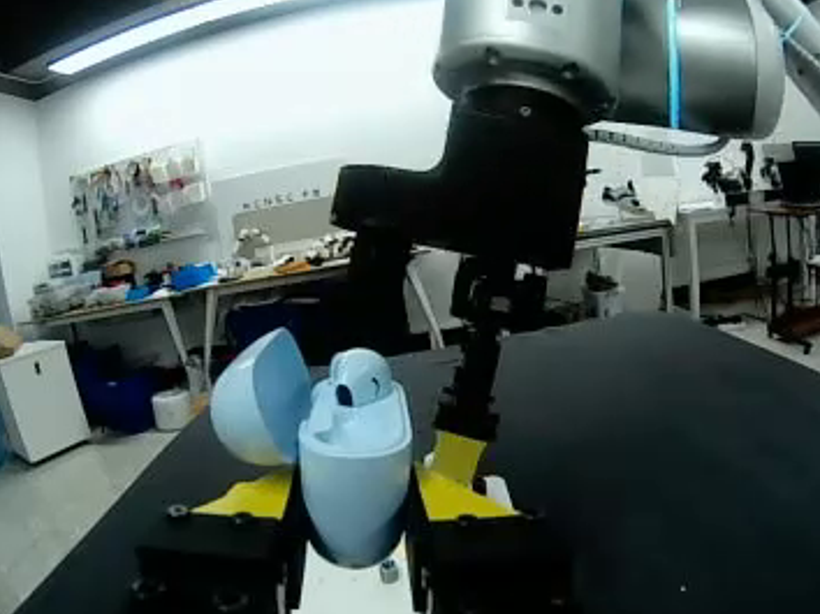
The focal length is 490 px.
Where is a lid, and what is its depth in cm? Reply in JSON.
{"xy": [260, 399], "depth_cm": 9.9}
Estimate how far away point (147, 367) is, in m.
2.954
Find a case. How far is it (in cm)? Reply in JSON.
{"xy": [353, 462], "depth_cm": 9.2}
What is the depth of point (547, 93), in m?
0.195
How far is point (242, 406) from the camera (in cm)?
9.8
